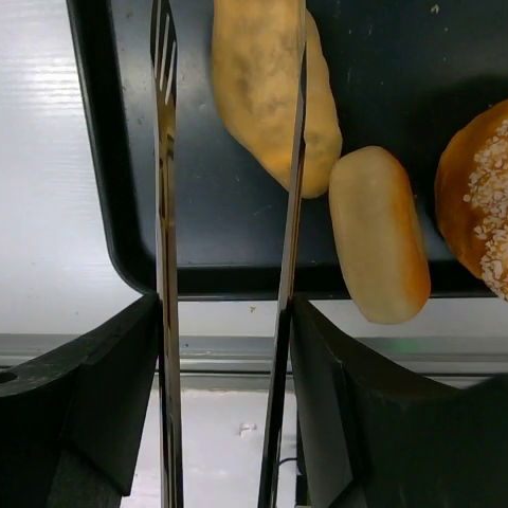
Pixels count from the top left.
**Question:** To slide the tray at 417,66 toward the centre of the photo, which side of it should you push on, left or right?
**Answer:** right

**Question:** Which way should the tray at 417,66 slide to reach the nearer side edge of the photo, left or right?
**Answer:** right

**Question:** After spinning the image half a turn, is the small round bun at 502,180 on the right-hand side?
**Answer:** no

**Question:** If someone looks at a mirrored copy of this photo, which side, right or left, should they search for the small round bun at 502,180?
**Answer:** left

